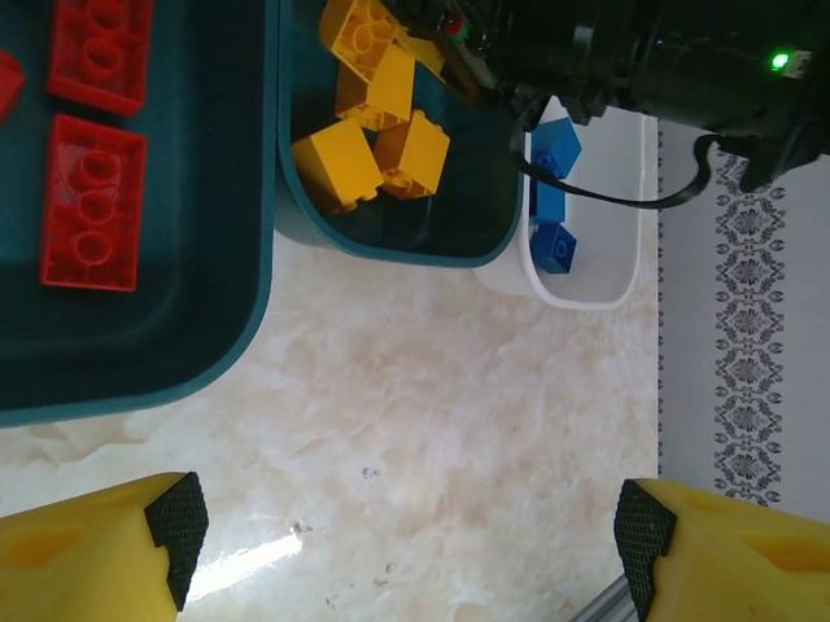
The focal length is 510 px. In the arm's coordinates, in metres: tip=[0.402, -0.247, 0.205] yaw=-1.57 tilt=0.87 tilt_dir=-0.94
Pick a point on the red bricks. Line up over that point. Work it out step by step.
Red bricks: at (91, 201)
Where the gripper would land: (176, 411)
Error right in the image: about -0.019 m
Error up in the image: about 0.079 m
Image right, in the arm's axes = (cos(yaw), sin(yaw)) = (cos(-1.57), sin(-1.57)) = (0.001, -1.000)
Image up, in the arm's axes = (-sin(yaw), cos(yaw)) = (1.000, 0.001)
Move = error right * image right + error up * image up = -0.019 * (0.001, -1.000) + 0.079 * (1.000, 0.001) = (0.079, 0.019) m
Goal = tip + move = (0.402, -0.247) + (0.079, 0.019) = (0.481, -0.228) m
Length of the move = sqrt(0.079^2 + 0.019^2) = 0.081 m
Lined up before moving (within 0.02 m)? 0.081 >= 0.02, so no
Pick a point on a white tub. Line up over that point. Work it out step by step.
White tub: at (584, 288)
Where the gripper would land: (176, 411)
Error right in the image: about 0.311 m
Error up in the image: about 0.060 m
Image right, in the arm's axes = (cos(yaw), sin(yaw)) = (cos(-1.57), sin(-1.57)) = (0.001, -1.000)
Image up, in the arm's axes = (-sin(yaw), cos(yaw)) = (1.000, 0.001)
Move = error right * image right + error up * image up = 0.311 * (0.001, -1.000) + 0.060 * (1.000, 0.001) = (0.060, -0.311) m
Goal = tip + move = (0.402, -0.247) + (0.060, -0.311) = (0.462, -0.558) m
Length of the move = sqrt(0.060^2 + (-0.311)^2) = 0.317 m
Lined up before moving (within 0.02 m)? 0.317 >= 0.02, so no
